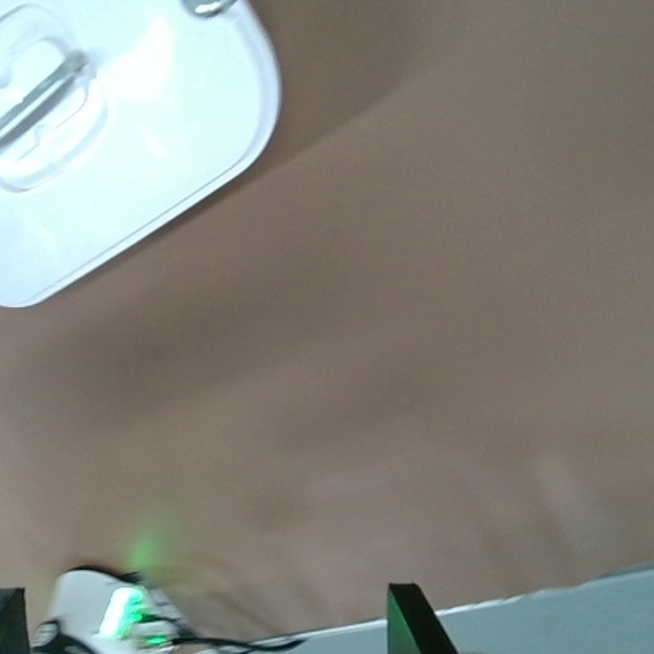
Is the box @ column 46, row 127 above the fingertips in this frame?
yes
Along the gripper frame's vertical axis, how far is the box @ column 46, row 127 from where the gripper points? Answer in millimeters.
up: 205
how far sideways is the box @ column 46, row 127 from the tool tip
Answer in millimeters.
left: 131
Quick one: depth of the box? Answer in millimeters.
439
